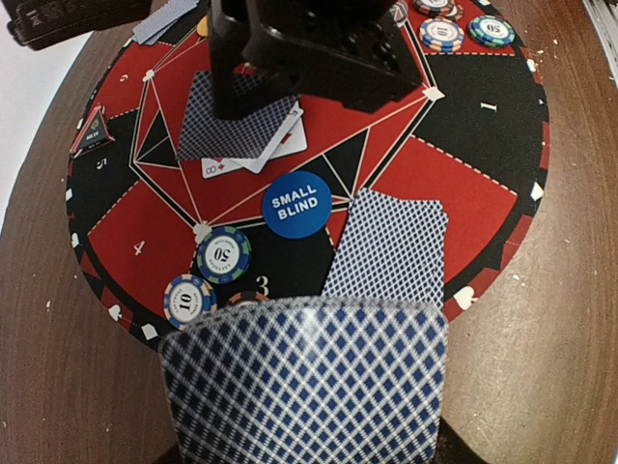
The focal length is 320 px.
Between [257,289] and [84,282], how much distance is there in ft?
0.585

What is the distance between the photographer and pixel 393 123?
22.4 centimetres

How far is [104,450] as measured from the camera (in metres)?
0.206

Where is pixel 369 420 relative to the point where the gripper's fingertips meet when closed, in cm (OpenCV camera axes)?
(1.0, -1.6, -3.3)

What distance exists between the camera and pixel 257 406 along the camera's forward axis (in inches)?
2.29

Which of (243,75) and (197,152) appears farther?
(197,152)

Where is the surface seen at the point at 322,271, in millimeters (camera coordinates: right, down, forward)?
(3, 19, 208)

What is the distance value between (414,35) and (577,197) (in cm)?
19.3

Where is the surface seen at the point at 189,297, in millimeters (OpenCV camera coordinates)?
(-89, 38, 213)

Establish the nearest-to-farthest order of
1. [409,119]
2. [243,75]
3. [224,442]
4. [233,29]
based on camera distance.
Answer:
[224,442]
[233,29]
[243,75]
[409,119]

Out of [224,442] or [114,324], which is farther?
[114,324]

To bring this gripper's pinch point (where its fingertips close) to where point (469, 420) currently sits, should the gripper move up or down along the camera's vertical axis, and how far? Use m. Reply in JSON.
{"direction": "down", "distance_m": 0.061}

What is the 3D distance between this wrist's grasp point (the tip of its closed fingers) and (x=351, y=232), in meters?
0.129

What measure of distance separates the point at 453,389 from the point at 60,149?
465 millimetres

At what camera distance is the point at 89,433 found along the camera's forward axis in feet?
0.696

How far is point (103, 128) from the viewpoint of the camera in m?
0.274

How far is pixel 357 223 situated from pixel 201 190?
0.404ft

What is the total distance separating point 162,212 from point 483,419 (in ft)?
0.915

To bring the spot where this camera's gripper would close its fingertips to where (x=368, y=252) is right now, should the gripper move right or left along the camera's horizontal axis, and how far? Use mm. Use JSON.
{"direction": "right", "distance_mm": 31}

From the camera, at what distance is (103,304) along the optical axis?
23.4 centimetres

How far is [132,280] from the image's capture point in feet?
0.765

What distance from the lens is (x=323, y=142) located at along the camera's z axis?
9.05 inches

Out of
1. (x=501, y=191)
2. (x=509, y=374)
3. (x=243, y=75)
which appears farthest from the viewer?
(x=501, y=191)

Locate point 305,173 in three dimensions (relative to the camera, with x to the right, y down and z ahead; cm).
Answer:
(-0.8, -4.7, 22.2)

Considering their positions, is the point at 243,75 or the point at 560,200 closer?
the point at 243,75

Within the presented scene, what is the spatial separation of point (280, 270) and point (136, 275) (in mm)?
123

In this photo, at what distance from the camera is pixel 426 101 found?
0.224 m
